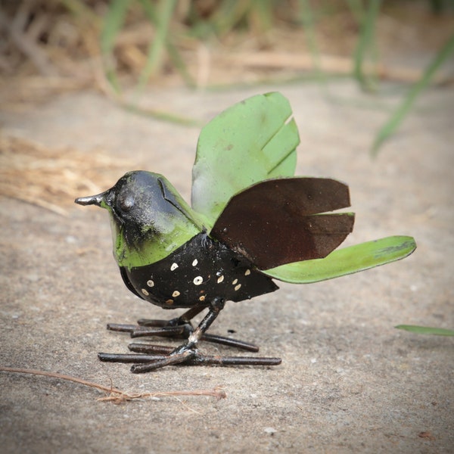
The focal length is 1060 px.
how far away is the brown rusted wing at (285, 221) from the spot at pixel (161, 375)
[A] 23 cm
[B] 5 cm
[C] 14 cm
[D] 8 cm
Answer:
[D]
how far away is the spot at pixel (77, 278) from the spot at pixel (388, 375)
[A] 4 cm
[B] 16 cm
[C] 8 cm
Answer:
[B]
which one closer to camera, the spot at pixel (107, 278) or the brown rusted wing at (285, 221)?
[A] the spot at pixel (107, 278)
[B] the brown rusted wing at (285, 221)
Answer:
[B]
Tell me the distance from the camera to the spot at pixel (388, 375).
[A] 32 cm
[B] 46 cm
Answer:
[B]
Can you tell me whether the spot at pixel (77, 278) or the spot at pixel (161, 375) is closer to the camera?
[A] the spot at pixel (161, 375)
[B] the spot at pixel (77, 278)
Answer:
[A]
